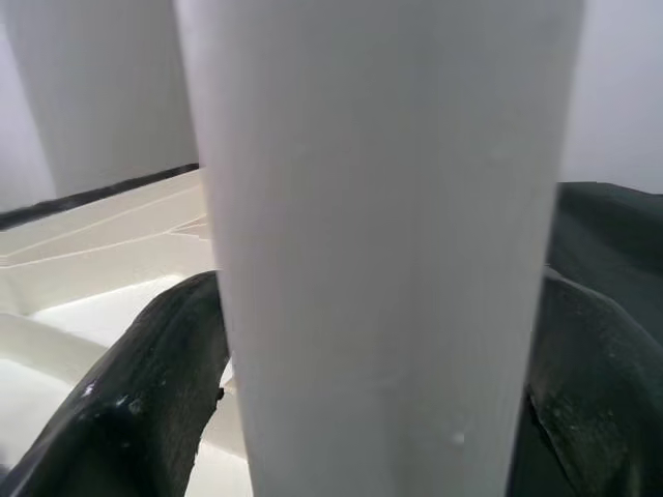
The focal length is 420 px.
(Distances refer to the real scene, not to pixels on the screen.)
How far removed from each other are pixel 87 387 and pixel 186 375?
0.045 feet

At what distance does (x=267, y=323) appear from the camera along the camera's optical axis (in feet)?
0.204

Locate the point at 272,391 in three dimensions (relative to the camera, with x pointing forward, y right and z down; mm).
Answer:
(65, -9, 23)

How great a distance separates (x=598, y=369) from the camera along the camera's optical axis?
6.3 cm

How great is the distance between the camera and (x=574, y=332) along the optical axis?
6.7cm

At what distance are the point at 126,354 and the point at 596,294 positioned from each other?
77mm

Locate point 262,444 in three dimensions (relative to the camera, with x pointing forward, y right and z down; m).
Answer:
(0.072, -0.012, 0.035)

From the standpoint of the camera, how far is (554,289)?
0.073m

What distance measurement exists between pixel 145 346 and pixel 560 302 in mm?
68

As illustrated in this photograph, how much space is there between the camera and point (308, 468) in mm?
65

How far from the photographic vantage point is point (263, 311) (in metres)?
0.062

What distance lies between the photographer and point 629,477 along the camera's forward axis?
56 millimetres

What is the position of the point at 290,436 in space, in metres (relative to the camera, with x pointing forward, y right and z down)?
(0.066, -0.006, 0.030)

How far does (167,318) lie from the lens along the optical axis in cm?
6.8

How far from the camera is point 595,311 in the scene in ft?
0.220

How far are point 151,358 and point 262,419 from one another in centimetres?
2.1

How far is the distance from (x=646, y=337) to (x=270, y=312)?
0.057 meters
